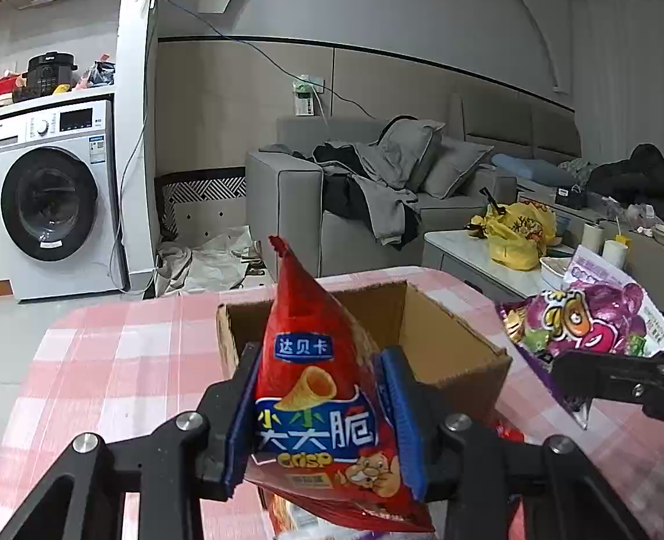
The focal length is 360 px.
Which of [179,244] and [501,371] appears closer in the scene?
[501,371]

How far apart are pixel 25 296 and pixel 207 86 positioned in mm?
2037

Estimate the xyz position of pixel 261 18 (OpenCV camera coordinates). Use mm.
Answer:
(-556, -2002, 2305)

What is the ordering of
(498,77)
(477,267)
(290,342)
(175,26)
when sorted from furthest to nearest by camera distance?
(498,77) → (175,26) → (477,267) → (290,342)

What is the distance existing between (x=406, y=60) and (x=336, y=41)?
723mm

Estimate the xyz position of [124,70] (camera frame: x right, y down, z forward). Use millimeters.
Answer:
(-1215, -1170, 1600)

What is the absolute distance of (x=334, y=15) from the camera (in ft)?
8.207

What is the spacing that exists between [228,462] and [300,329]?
40mm

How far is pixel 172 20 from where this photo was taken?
79.51 inches

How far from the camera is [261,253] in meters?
2.373

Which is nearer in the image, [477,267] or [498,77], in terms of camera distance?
[477,267]

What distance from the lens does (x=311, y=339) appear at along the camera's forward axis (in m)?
0.094

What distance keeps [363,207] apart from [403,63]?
1.772 m

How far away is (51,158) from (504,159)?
3674 mm

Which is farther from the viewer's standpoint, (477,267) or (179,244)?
(179,244)

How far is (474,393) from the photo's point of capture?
0.346 m

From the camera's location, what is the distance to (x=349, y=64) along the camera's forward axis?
2.747 m

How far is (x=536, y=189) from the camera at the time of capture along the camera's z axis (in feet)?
8.344

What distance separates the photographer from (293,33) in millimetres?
2450

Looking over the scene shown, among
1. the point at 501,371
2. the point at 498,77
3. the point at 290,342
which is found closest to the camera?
the point at 290,342

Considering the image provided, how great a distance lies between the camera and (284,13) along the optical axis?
7.706ft

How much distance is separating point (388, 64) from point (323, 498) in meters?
3.433

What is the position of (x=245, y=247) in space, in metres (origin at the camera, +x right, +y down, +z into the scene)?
(-0.611, -0.162, 2.486)
